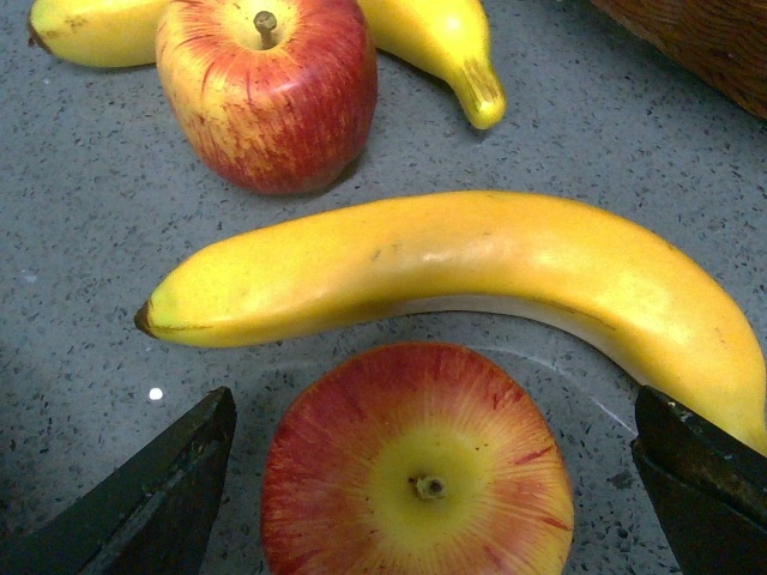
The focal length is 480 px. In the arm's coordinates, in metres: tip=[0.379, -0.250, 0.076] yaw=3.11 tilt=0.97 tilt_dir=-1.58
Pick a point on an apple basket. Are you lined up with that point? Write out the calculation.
Apple basket: at (714, 36)
Where the gripper would land if it went straight down: (424, 395)
Error right in the image ≈ 0.119 m
Error up in the image ≈ 0.150 m
Image right, in the arm's axes = (cos(yaw), sin(yaw)) = (cos(3.11), sin(3.11)) = (-1.000, 0.032)
Image up, in the arm's axes = (-sin(yaw), cos(yaw)) = (-0.032, -1.000)
Move = error right × image right + error up × image up = 0.119 × (-1.000, 0.032) + 0.150 × (-0.032, -1.000) = (-0.124, -0.146) m
Target = tip + move = (0.379, -0.250) + (-0.124, -0.146) = (0.255, -0.396) m
Distance to move = √((-0.124)² + (-0.146)²) = 0.192 m
Lined up (within 0.02 m)? 0.192 ≥ 0.02, so no
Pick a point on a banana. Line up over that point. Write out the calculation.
Banana: at (560, 262)
Where the gripper would land if it went straight down: (424, 395)
Error right in the image ≈ 0.041 m
Error up in the image ≈ 0.042 m
Image right, in the arm's axes = (cos(yaw), sin(yaw)) = (cos(3.11), sin(3.11)) = (-1.000, 0.032)
Image up, in the arm's axes = (-sin(yaw), cos(yaw)) = (-0.032, -1.000)
Move = error right × image right + error up × image up = 0.041 × (-1.000, 0.032) + 0.042 × (-0.032, -1.000) = (-0.042, -0.041) m
Target = tip + move = (0.379, -0.250) + (-0.042, -0.041) = (0.337, -0.291) m
Distance to move = √((-0.042)² + (-0.041)²) = 0.059 m
Already lined up (within 0.02 m)? 0.059 ≥ 0.02, so no
